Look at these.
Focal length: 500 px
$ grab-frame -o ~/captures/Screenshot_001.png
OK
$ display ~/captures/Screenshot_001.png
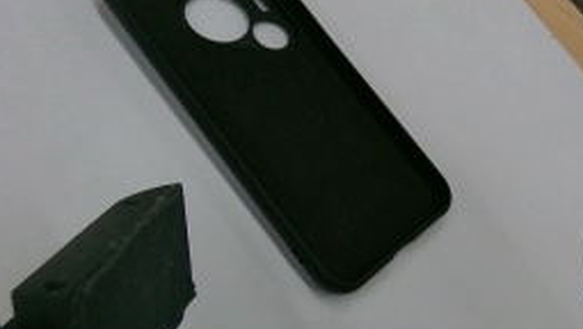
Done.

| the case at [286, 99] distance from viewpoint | 220 millimetres |
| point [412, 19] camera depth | 279 millimetres |
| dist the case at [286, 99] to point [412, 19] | 107 millimetres |
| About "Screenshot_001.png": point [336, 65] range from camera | 236 millimetres |
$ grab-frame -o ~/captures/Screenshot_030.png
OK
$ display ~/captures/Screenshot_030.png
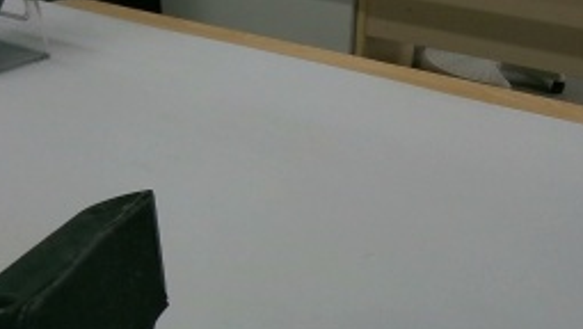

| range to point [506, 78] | 1974 millimetres |
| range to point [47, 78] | 433 millimetres |
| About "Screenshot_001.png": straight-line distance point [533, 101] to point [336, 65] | 125 millimetres |
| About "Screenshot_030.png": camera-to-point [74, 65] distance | 461 millimetres |
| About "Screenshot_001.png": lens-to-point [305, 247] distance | 184 millimetres |
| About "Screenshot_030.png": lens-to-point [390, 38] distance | 1521 millimetres |
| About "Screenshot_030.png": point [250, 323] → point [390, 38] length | 1428 millimetres |
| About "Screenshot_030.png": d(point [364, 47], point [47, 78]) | 1253 millimetres |
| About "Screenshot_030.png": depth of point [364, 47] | 1569 millimetres |
